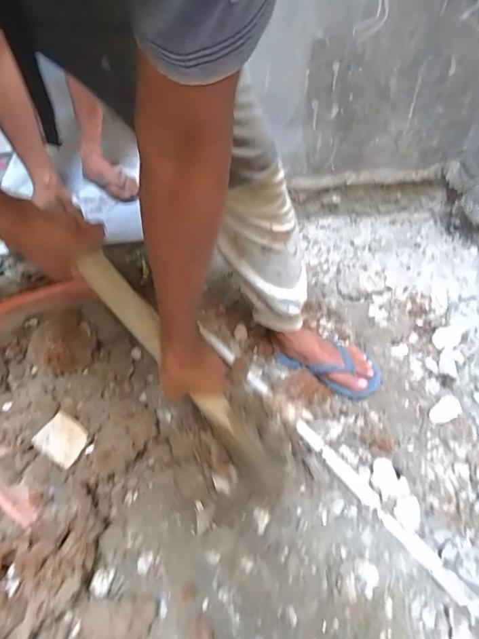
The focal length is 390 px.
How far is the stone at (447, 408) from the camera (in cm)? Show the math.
Endpoints: (429, 418), (460, 403)
Physical span ~ 6.8 cm
Apparent span = sqrt((460 - 429)**2 + (418 - 403)**2) = 34 px
Depth = focal length * physical span / apparent span = 390 * 6.8 / 34 = 78.0 cm
